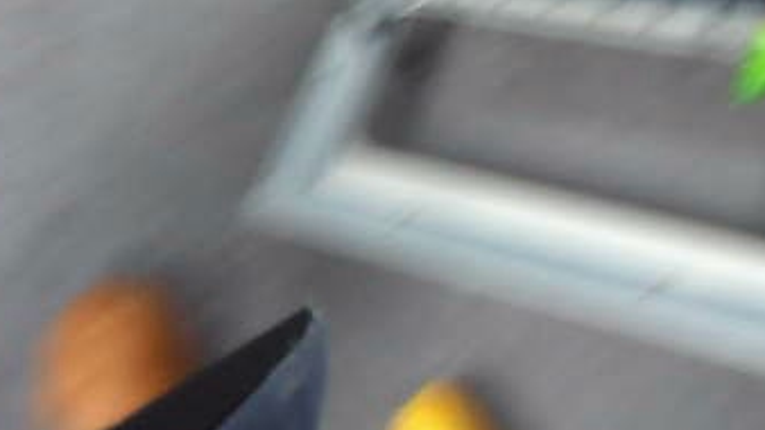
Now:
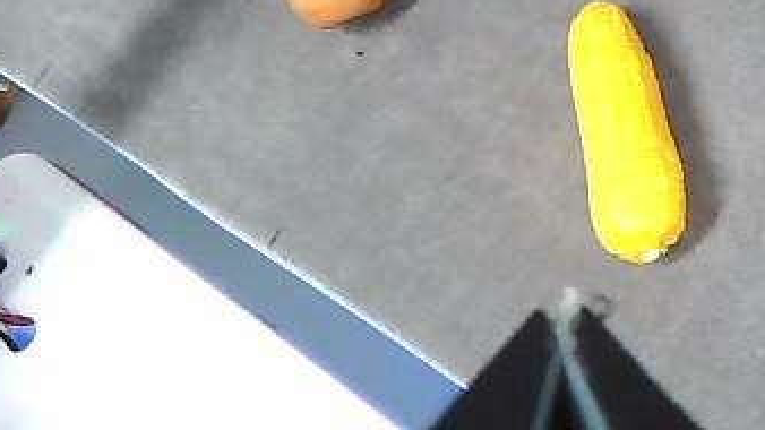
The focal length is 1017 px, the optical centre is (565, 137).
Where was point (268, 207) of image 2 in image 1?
out of view
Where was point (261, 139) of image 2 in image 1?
out of view
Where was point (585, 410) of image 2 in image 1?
on the gripper
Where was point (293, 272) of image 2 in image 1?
out of view
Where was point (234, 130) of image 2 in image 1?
out of view
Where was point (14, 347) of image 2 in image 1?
out of view
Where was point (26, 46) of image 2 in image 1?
out of view
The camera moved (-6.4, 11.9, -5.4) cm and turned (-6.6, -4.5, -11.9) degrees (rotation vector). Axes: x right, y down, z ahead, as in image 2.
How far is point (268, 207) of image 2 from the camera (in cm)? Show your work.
In image 1: out of view, so can't triangulate
Depth: about 55.3 cm
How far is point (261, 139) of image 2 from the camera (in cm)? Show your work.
In image 1: out of view, so can't triangulate
Depth: about 57.3 cm
